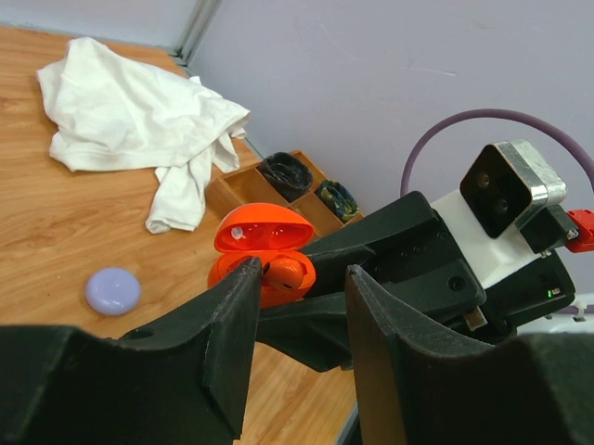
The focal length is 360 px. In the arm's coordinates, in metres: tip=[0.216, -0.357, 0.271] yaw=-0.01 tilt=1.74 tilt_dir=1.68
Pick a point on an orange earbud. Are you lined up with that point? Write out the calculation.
Orange earbud: at (283, 273)
Where the gripper would land, going straight down: (283, 287)
Gap right in the image ≈ -0.003 m
Gap up in the image ≈ 0.005 m
Image right, in the arm's axes = (cos(yaw), sin(yaw)) = (cos(-0.01), sin(-0.01)) = (1.000, -0.010)
Image up, in the arm's axes = (-sin(yaw), cos(yaw)) = (0.010, 1.000)
Move = gap right × image right + gap up × image up = -0.003 × (1.000, -0.010) + 0.005 × (0.010, 1.000) = (-0.003, 0.005) m
Goal = tip + move = (0.216, -0.357) + (-0.003, 0.005) = (0.213, -0.352) m
Distance to move = √((-0.003)² + 0.005²) = 0.006 m
Lined up (within 0.02 m)? 0.006 < 0.02, so yes
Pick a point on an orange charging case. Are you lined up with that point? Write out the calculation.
Orange charging case: at (264, 231)
Where the gripper would land, going straight down: (283, 287)
Gap right in the image ≈ -0.017 m
Gap up in the image ≈ 0.019 m
Image right, in the arm's axes = (cos(yaw), sin(yaw)) = (cos(-0.01), sin(-0.01)) = (1.000, -0.010)
Image up, in the arm's axes = (-sin(yaw), cos(yaw)) = (0.010, 1.000)
Move = gap right × image right + gap up × image up = -0.017 × (1.000, -0.010) + 0.019 × (0.010, 1.000) = (-0.017, 0.019) m
Goal = tip + move = (0.216, -0.357) + (-0.017, 0.019) = (0.199, -0.338) m
Distance to move = √((-0.017)² + 0.019²) = 0.025 m
Lined up (within 0.02 m)? 0.025 ≥ 0.02, so no
